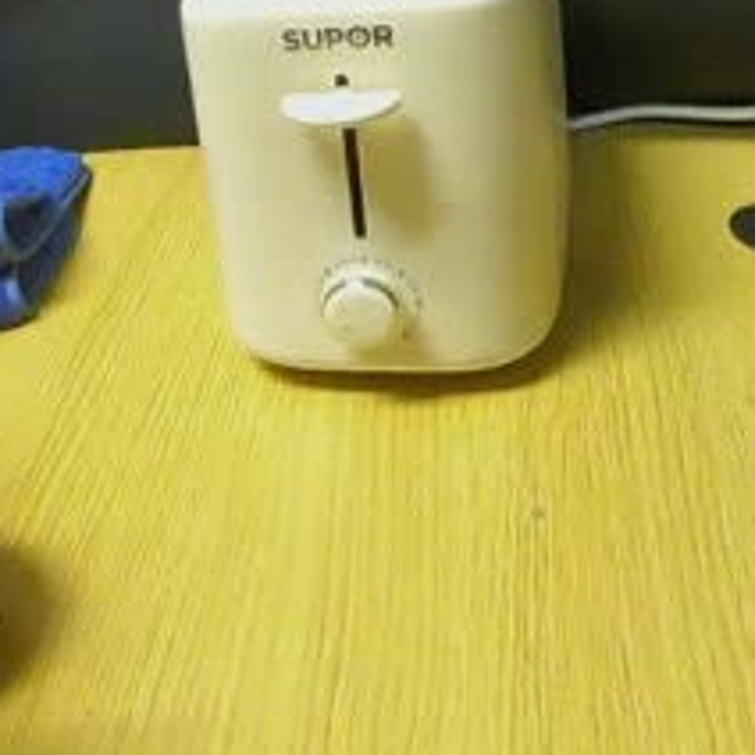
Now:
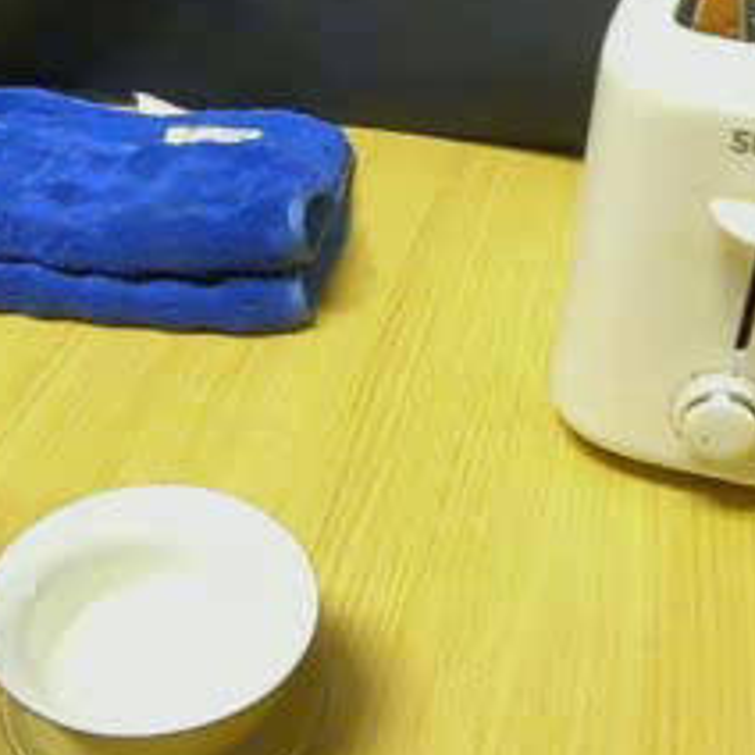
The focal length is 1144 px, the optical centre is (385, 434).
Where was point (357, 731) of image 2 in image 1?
[42, 639]
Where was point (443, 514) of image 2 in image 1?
[136, 450]
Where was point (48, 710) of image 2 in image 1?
out of view
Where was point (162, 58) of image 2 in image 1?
out of view
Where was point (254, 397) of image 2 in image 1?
out of view
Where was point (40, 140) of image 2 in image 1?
out of view
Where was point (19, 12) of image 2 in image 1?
out of view
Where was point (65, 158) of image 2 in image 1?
out of view
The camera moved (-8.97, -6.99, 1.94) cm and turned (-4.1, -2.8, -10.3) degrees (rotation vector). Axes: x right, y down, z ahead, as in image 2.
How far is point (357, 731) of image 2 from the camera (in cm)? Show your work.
In image 1: (42, 639)
Lens distortion: too large to triangulate
Depth: about 32.5 cm
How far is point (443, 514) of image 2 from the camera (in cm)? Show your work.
In image 1: (136, 450)
Lens distortion: too large to triangulate
Depth: about 40.0 cm
